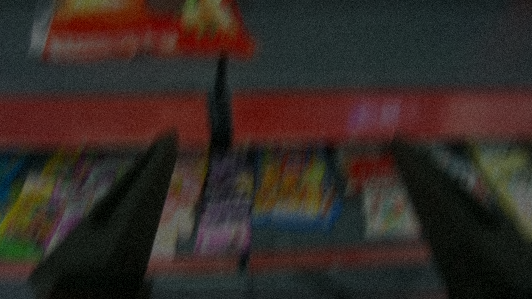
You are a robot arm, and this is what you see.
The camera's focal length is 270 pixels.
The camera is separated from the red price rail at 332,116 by 21.5 centimetres.
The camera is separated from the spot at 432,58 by 23.9 centimetres.
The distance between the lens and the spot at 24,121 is 20.6 centimetres.
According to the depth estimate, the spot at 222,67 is 23.1 centimetres from the camera.
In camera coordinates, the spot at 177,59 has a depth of 23.1 centimetres.
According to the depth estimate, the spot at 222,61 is 23.4 centimetres from the camera.
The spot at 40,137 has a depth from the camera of 21.4 centimetres.
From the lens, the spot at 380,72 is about 22.6 centimetres away.
